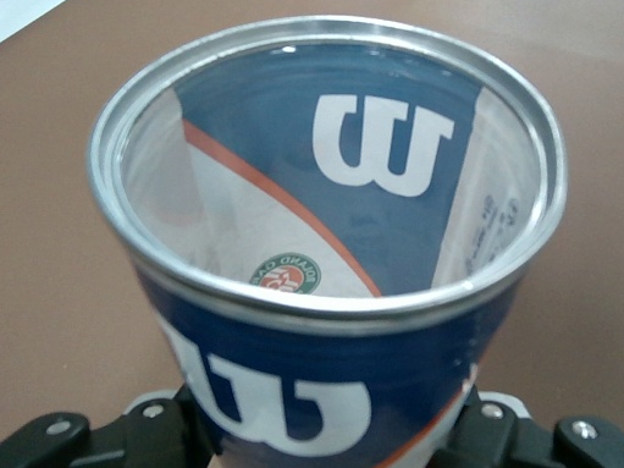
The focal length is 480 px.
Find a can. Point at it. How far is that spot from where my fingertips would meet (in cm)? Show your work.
Where the fingertips would meet: pixel (335, 381), depth ≈ 16.4 cm
Can: pixel (330, 191), depth ≈ 14.5 cm
Forward = object depth − fingertip depth = 14.5 − 16.4 = -1.9 cm
Right of the fingertips ≈ 0.0 cm
Down from the fingertips ≈ -6.6 cm
Total distance = √(forward² + right² + down²) = √((-1.9)² + 0.0² + (-6.6)²) = 6.9 cm
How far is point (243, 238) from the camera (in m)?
0.145
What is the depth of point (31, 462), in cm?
9.3
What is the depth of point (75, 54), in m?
0.422
